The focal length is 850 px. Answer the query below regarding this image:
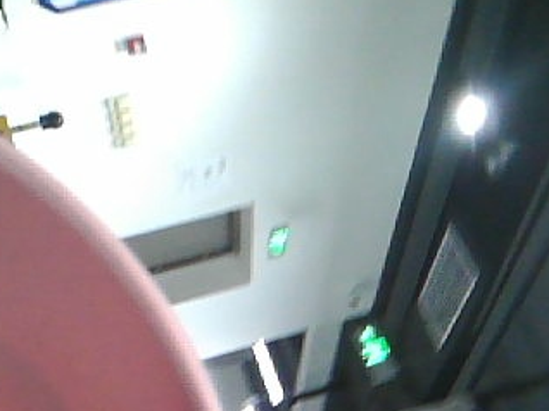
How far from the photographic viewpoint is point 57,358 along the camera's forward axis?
0.147 meters

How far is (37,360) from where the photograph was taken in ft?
0.492

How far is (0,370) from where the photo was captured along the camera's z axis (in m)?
0.154

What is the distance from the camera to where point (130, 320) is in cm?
12.9

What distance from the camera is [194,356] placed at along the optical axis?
0.357ft

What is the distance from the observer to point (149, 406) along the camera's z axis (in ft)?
0.445

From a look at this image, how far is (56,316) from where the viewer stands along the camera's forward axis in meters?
0.142
